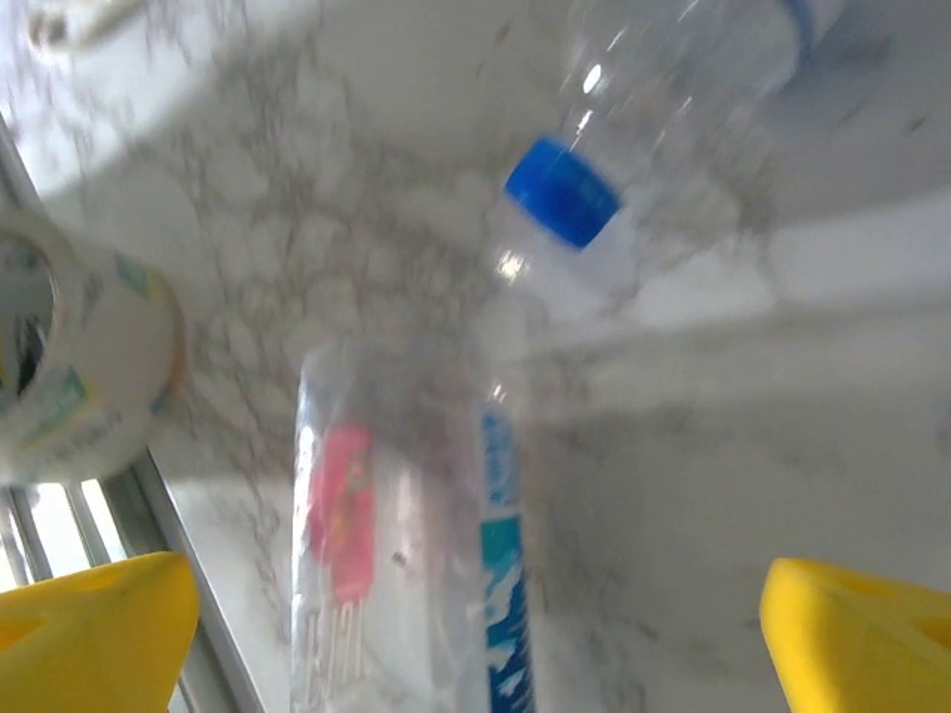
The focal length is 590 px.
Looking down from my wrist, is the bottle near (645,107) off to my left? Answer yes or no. no
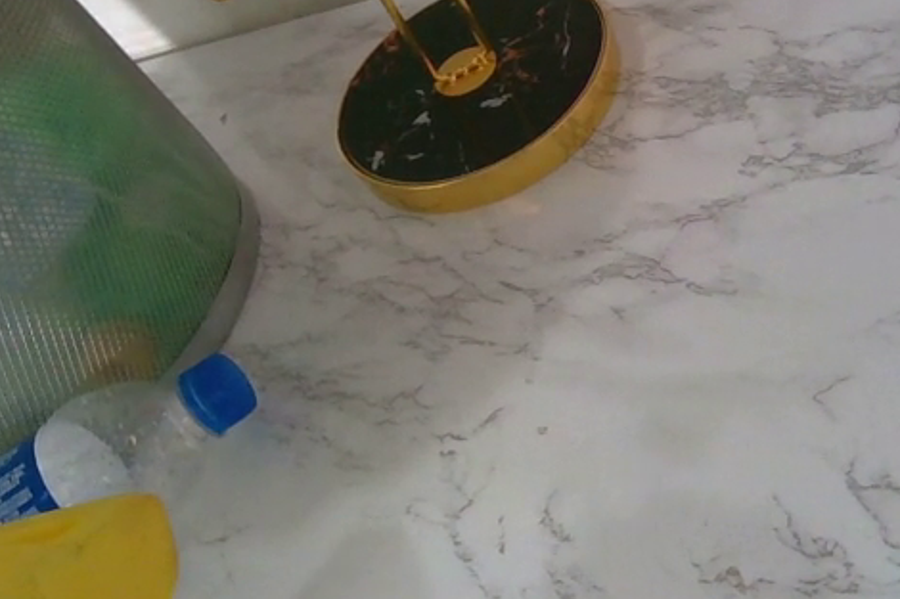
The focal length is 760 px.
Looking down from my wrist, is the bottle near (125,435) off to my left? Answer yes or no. yes
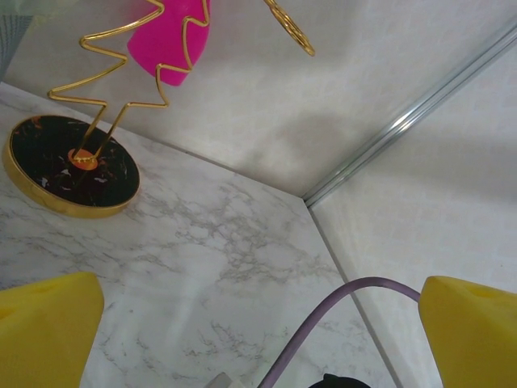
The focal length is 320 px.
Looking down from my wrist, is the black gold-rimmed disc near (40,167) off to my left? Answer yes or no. yes
